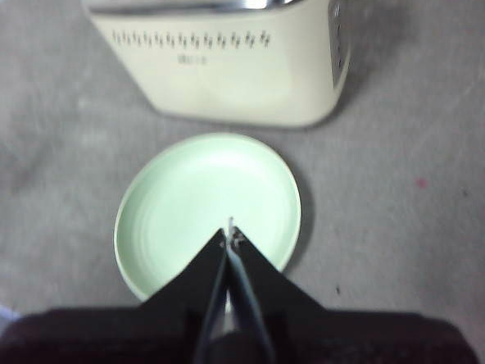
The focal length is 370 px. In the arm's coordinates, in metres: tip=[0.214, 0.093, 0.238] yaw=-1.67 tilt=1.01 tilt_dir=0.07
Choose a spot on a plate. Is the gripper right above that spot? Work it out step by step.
Plate: pixel (212, 179)
Where the gripper would land: (293, 350)
Error right in the picture ≈ -0.075 m
Error up in the picture ≈ 0.177 m
Picture right, in the arm's axes = (cos(yaw), sin(yaw)) = (cos(-1.67), sin(-1.67)) = (-0.099, -0.995)
Picture up, in the arm's axes = (-sin(yaw), cos(yaw)) = (0.995, -0.099)
Move = error right · picture right + error up · picture up = -0.075 · (-0.099, -0.995) + 0.177 · (0.995, -0.099) = (0.184, 0.057) m
Goal = tip + move = (0.214, 0.093) + (0.184, 0.057) = (0.398, 0.150) m
Length of the move = √(0.184² + 0.057²) = 0.193 m
Lined up (within 0.02 m)? 0.193 ≥ 0.02, so no
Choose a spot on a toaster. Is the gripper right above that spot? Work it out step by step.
Toaster: pixel (251, 50)
Where the gripper would land: (293, 350)
Error right in the picture ≈ -0.004 m
Error up in the picture ≈ 0.218 m
Picture right, in the arm's axes = (cos(yaw), sin(yaw)) = (cos(-1.67), sin(-1.67)) = (-0.099, -0.995)
Picture up, in the arm's axes = (-sin(yaw), cos(yaw)) = (0.995, -0.099)
Move = error right · picture right + error up · picture up = -0.004 · (-0.099, -0.995) + 0.218 · (0.995, -0.099) = (0.217, -0.018) m
Goal = tip + move = (0.214, 0.093) + (0.217, -0.018) = (0.431, 0.075) m
Length of the move = √(0.217² + (-0.018)²) = 0.218 m
Lined up (within 0.02 m)? 0.218 ≥ 0.02, so no
